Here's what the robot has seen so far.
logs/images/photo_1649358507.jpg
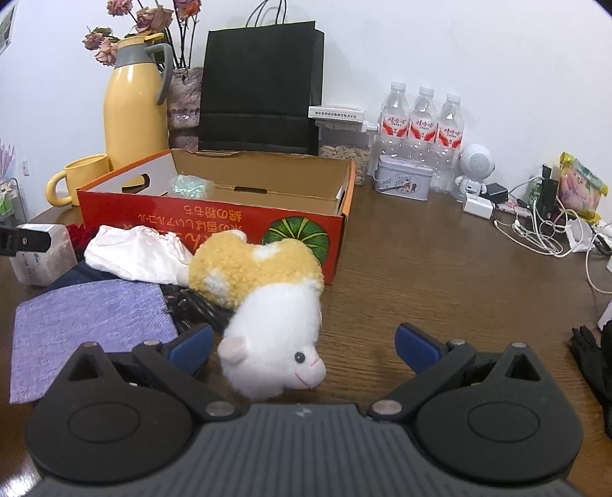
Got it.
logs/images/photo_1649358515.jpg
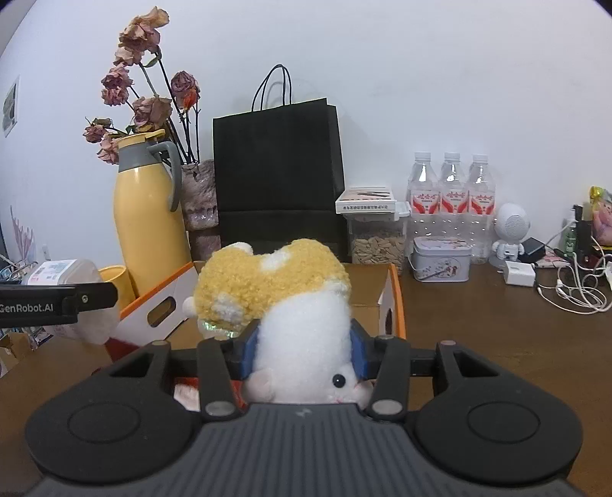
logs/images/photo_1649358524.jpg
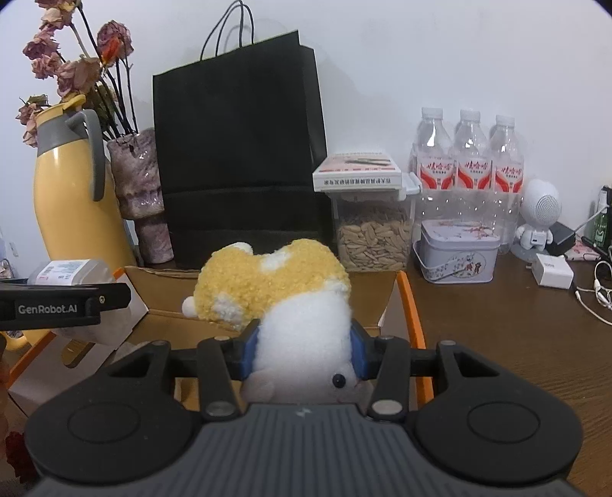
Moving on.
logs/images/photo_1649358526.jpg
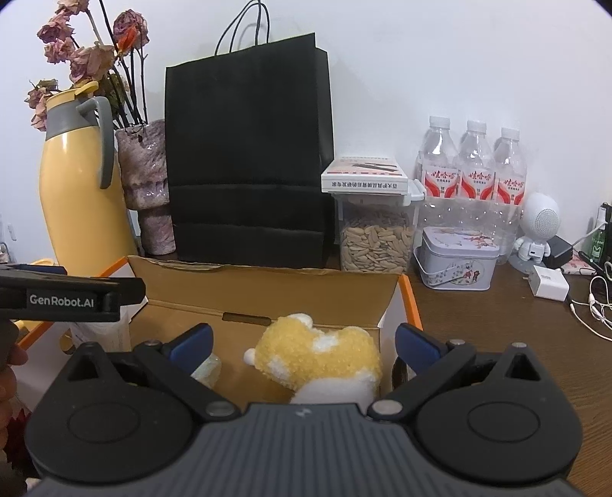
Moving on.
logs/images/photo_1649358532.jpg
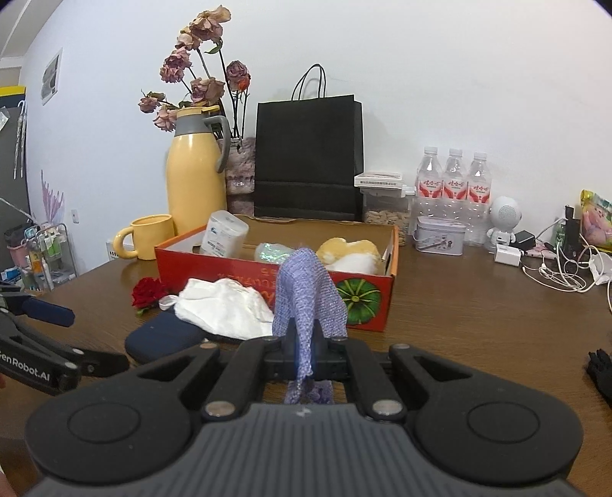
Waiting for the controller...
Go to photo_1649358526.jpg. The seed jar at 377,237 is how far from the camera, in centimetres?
About 36.4 centimeters.
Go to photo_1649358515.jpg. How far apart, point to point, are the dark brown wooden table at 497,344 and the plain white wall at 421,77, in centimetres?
About 51.7 centimeters.
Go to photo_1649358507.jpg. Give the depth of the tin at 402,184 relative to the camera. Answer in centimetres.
About 50.6 centimeters.
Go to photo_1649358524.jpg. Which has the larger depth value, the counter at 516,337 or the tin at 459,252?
The tin.
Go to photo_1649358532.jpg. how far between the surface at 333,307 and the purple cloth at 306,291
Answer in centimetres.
About 1.9 centimeters.
